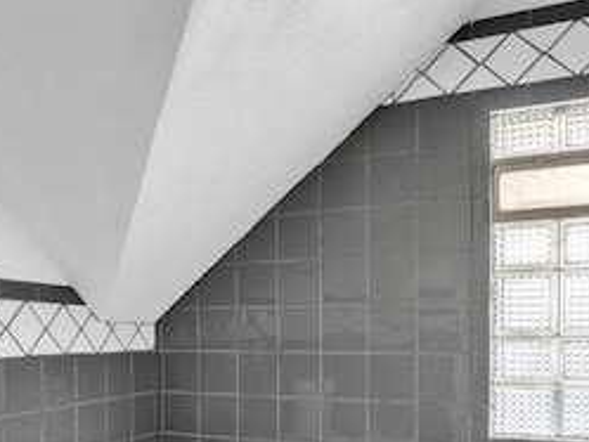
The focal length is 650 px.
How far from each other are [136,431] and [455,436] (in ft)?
4.14

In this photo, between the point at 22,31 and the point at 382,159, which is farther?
the point at 382,159

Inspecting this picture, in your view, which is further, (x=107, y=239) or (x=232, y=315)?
(x=232, y=315)

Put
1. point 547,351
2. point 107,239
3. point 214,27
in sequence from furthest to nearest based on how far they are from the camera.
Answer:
1. point 547,351
2. point 107,239
3. point 214,27

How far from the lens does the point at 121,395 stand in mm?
2475

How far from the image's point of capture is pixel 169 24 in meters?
1.44

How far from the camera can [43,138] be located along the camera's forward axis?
1.72m

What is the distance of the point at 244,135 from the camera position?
6.57 feet

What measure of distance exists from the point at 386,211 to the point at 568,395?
3.00 feet

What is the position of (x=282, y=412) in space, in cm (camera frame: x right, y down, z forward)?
(-5, 78, 254)

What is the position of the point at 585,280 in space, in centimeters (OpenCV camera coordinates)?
(98, 22, 234)

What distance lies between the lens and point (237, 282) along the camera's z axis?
2.69 meters

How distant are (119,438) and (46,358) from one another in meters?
0.55

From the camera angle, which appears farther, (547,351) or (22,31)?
(547,351)

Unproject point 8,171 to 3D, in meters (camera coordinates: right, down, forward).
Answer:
(-0.82, -0.14, 1.82)

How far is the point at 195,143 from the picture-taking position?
182cm

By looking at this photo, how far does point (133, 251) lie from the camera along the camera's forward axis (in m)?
2.06

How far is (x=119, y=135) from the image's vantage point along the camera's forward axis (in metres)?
1.67

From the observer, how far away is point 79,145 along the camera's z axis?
172 cm

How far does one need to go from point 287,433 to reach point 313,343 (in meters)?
0.38

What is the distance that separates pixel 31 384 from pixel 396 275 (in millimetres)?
1362

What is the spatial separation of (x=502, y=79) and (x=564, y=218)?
1.76 ft

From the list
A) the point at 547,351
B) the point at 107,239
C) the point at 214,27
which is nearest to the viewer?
the point at 214,27
